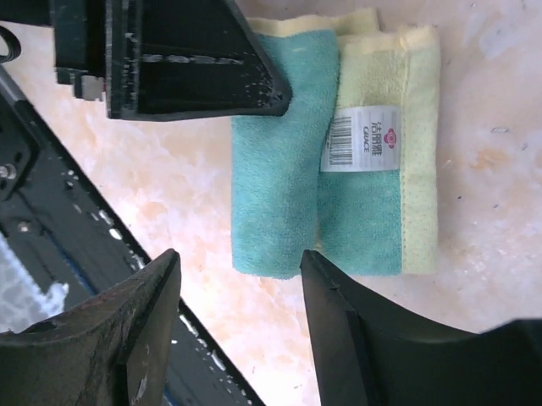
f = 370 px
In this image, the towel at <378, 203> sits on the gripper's right.
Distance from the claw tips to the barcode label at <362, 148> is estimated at 8 centimetres.
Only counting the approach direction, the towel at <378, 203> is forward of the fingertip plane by 4 centimetres.
